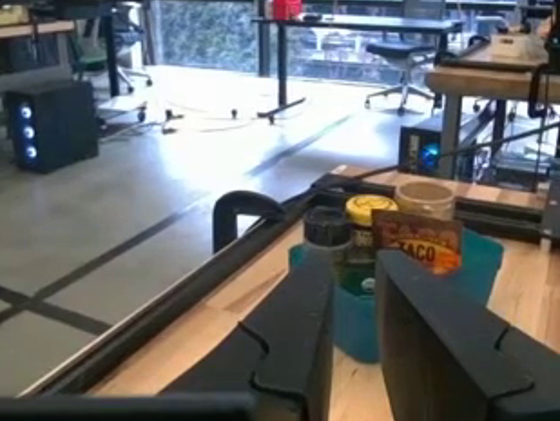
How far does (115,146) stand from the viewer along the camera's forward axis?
13.765ft

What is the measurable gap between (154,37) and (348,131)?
8.351ft

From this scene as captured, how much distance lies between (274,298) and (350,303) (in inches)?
16.59

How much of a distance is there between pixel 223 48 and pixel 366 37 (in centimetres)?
140.6

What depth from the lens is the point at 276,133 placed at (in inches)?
174.51

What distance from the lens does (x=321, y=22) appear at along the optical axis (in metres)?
4.462

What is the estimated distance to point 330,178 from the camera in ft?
2.970

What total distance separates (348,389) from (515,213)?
419 millimetres

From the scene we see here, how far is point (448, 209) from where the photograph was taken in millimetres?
545

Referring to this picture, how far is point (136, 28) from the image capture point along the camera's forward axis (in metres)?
5.520

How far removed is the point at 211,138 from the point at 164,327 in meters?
3.813

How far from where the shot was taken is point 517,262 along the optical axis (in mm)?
683

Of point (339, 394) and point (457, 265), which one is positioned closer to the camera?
point (339, 394)

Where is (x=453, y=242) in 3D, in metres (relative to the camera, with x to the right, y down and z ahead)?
(0.154, 0.028, 0.514)

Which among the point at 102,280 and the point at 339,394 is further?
the point at 102,280

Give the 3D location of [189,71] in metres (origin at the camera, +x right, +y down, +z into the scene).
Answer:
(-0.903, -1.398, 5.882)

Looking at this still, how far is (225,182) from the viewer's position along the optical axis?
350.1cm

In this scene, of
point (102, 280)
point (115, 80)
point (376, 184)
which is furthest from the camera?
point (115, 80)

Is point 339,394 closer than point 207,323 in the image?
Yes

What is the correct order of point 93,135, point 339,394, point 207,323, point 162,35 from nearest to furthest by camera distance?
point 339,394, point 207,323, point 93,135, point 162,35

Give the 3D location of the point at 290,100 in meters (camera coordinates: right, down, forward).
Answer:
(0.104, -0.980, 5.196)

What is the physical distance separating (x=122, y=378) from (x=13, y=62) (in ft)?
12.222

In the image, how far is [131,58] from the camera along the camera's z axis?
5948 mm
